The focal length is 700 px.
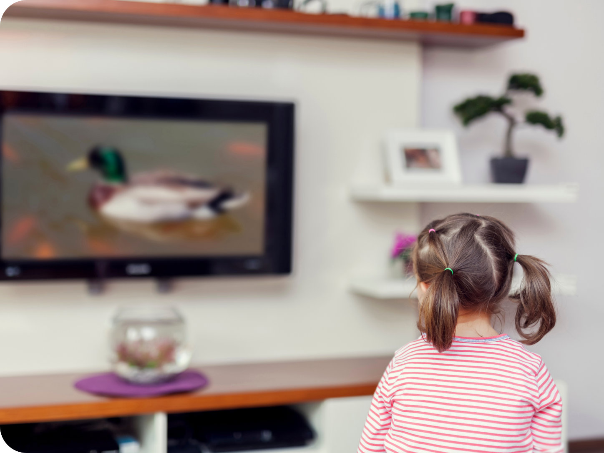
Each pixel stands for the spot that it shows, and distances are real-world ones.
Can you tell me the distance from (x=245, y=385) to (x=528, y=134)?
5.00 feet

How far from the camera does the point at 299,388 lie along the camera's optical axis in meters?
2.14

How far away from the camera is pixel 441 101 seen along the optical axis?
2707 mm

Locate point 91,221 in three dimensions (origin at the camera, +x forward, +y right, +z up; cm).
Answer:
(226, -68, 1)

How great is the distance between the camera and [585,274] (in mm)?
2883

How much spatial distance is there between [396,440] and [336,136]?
4.57 feet

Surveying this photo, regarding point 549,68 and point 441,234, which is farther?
point 549,68

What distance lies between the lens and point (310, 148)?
99.7 inches

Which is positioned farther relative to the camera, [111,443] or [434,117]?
[434,117]

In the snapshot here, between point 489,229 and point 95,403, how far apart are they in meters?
1.22

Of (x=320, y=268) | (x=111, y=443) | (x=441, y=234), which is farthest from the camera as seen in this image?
(x=320, y=268)

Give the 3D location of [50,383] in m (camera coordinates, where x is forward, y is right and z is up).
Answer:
(2.16, -0.78, -0.48)

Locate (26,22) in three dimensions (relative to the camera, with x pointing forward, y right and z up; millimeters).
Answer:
(2246, -884, 656)

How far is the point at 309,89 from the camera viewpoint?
252 centimetres

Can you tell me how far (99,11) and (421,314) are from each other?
4.67ft

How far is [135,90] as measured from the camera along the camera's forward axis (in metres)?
2.37

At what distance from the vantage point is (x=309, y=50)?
252cm

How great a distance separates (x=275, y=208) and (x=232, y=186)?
17cm

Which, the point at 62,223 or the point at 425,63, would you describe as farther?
the point at 425,63

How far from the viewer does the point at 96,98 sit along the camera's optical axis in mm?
2238

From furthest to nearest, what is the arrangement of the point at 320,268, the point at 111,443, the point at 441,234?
the point at 320,268
the point at 111,443
the point at 441,234

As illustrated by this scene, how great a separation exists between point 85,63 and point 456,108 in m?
1.33

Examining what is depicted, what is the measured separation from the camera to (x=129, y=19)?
7.44ft
